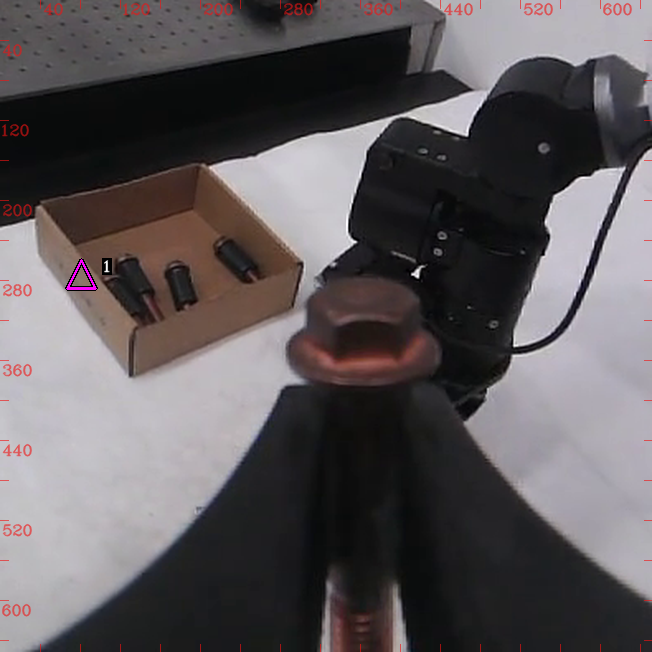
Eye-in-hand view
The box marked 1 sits 60.1 centimeters from the camera.
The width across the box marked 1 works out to 15.9 centimeters.
